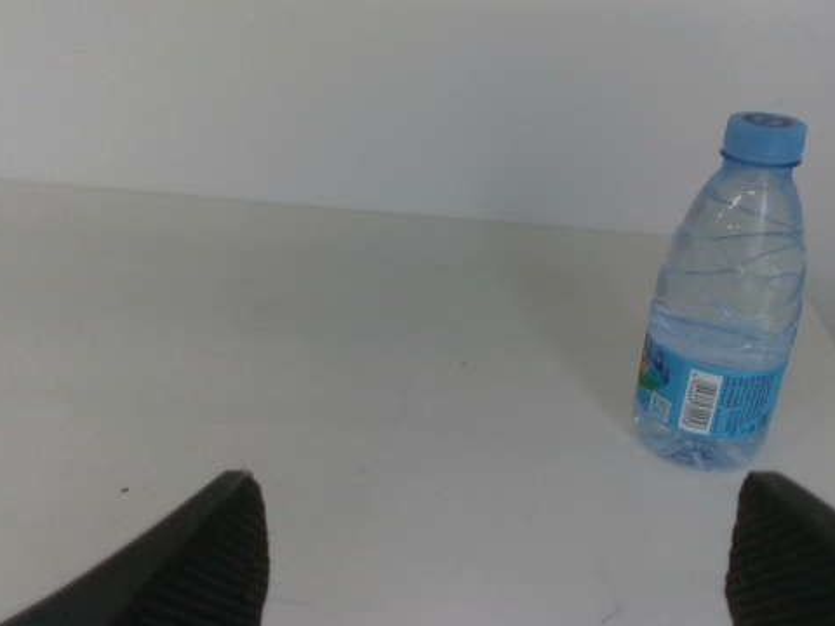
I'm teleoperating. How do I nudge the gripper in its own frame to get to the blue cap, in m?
0.114 m to the right / 0.027 m up / 0.222 m forward
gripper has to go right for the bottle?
Yes
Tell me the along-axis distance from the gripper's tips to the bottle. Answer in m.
About 0.228 m
